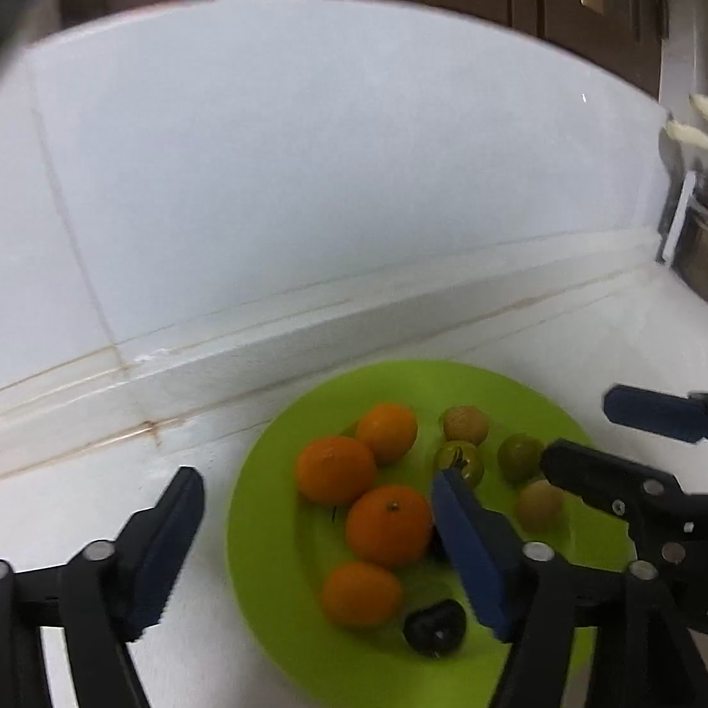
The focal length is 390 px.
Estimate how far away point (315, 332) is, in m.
0.26
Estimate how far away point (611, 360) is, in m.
0.28
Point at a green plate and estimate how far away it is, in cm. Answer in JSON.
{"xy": [285, 542], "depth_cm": 18.0}
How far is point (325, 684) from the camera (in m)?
0.12
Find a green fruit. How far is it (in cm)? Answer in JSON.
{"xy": [519, 452], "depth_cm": 19.4}
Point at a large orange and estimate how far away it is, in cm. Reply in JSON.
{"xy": [335, 469], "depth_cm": 18.6}
